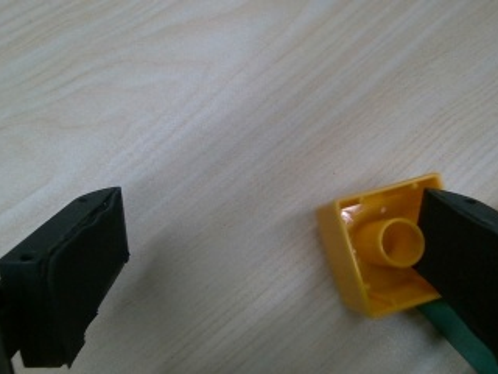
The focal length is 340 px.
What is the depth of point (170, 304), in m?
0.106
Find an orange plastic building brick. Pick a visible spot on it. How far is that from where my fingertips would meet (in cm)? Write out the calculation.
Where the fingertips would meet: pixel (268, 209), depth ≈ 11.4 cm
Orange plastic building brick: pixel (374, 240), depth ≈ 9.6 cm
Ahead = object depth − fingertip depth = 9.6 − 11.4 = -1.8 cm
Right of the fingertips ≈ 2.9 cm
Down from the fingertips ≈ 0.8 cm
Straight-line distance = √(ahead² + right² + down²) = √((-1.8)² + 2.9² + 0.8²) = 3.5 cm
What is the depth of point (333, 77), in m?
0.132
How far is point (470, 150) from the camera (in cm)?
12.5
